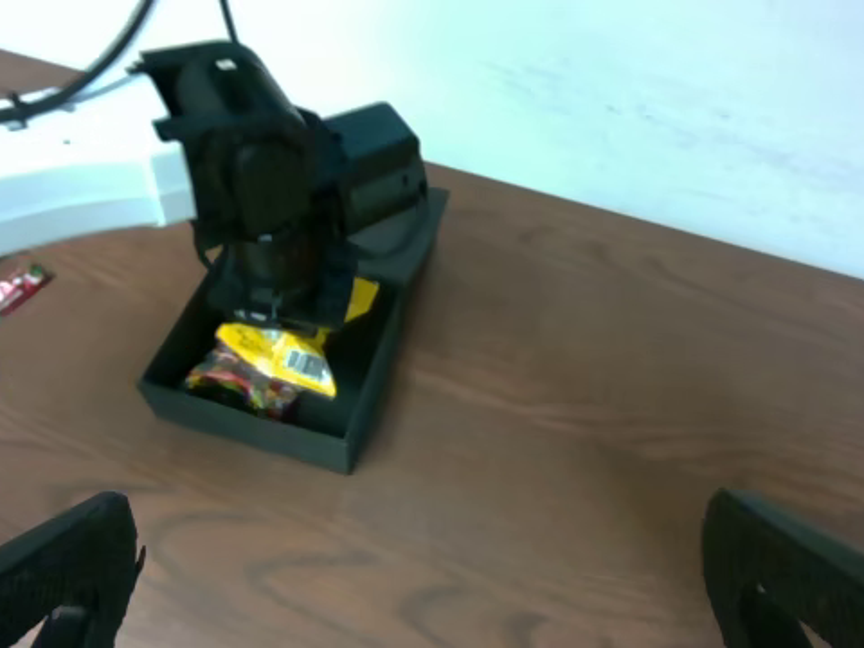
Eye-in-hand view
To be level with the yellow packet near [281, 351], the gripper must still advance 39.5 centimetres.
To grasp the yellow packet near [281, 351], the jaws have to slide left.
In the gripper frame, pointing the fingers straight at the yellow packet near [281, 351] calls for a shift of 11.8 centimetres to the left and 17.3 centimetres down.
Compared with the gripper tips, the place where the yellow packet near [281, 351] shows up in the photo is higher.
